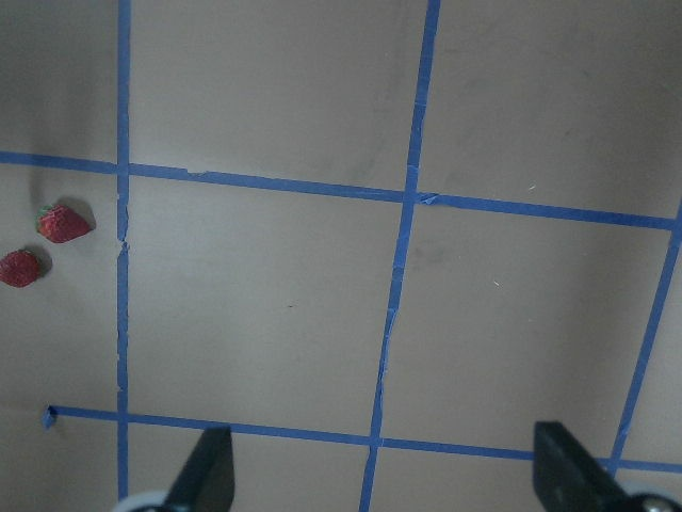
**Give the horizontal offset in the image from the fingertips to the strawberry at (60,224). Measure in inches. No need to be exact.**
Left: 10 in.

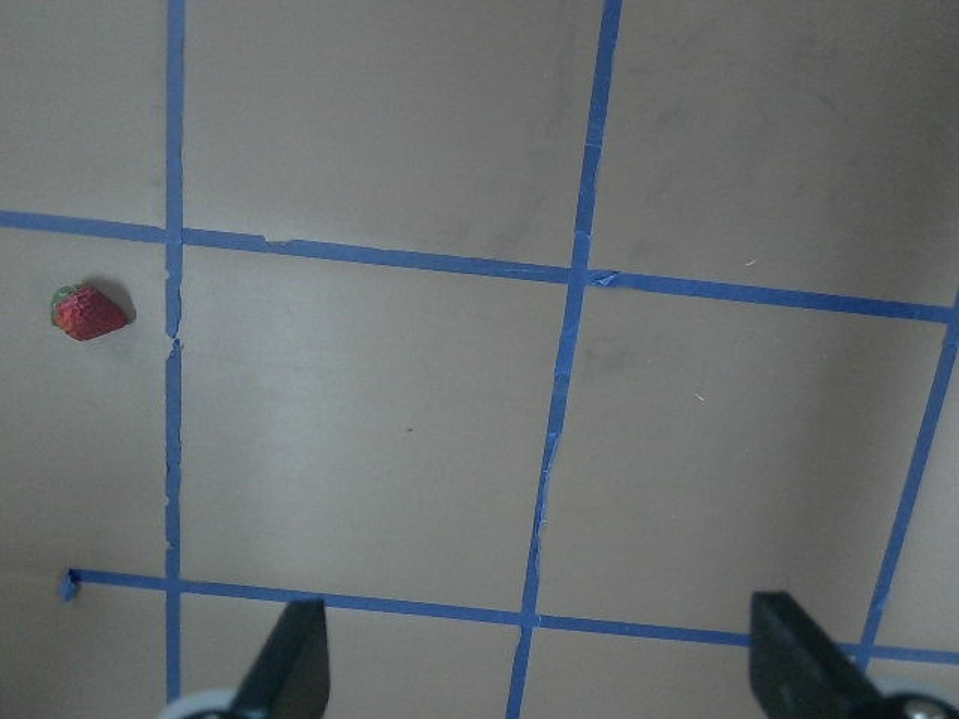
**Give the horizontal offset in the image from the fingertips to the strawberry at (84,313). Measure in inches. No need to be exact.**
Left: 10 in.

